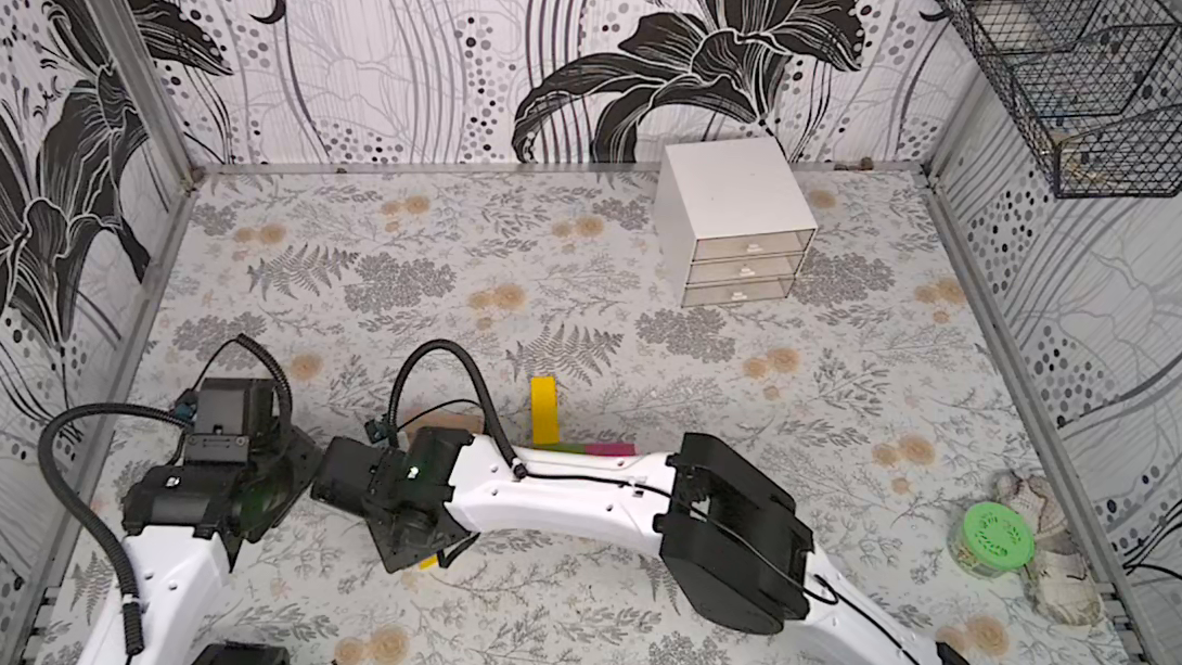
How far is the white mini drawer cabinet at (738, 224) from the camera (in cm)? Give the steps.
Real size ≈ 21.7 cm
Endpoints: (734, 143), (741, 304)
Size in the image = √((741 - 734)² + (304 - 143)²) = 161 px
Focal length ≈ 790 px
Distance from the camera = focal length × real size / size in the image = 790 × 21.7 / 161 = 106.5 cm
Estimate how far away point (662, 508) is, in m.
0.53
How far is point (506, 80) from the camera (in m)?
1.16
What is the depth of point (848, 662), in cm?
60.8
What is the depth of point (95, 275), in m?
1.03
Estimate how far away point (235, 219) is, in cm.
118.2
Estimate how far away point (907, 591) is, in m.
0.84
